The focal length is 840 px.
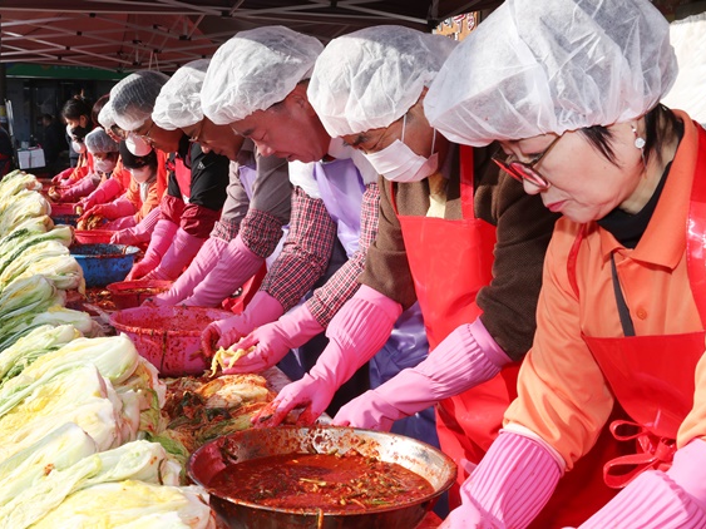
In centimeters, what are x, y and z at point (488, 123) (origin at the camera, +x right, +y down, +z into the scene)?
(30, -31, 184)

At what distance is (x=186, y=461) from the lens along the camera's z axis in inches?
84.8

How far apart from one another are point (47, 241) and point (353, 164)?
1829 millimetres

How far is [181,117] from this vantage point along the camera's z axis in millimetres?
4571

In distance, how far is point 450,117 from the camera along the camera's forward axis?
1.94 metres

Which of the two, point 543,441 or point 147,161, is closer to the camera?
point 543,441

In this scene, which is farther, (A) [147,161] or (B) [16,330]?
(A) [147,161]

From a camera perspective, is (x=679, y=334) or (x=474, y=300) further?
(x=474, y=300)

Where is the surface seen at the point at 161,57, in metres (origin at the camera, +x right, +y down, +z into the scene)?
(-2.65, -2.87, 11.63)

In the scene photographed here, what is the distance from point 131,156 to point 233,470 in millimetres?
6368

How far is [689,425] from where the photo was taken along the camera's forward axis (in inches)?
64.0

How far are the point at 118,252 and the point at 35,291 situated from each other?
7.33ft

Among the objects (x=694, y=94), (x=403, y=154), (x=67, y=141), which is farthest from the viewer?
(x=67, y=141)

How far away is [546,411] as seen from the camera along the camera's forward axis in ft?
6.91

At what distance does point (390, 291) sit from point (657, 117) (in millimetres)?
1461

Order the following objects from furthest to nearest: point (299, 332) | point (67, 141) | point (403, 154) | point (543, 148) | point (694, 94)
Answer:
point (67, 141)
point (694, 94)
point (299, 332)
point (403, 154)
point (543, 148)

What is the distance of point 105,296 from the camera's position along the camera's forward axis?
15.9 feet

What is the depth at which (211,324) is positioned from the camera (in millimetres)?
3497

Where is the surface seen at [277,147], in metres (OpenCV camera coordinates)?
(-0.31, -0.49, 3.50)

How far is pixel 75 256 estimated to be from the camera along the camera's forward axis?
497 cm

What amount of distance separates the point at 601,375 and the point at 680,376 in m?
0.26

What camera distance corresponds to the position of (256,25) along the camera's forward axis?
7555 millimetres

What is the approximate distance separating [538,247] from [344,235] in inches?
63.7
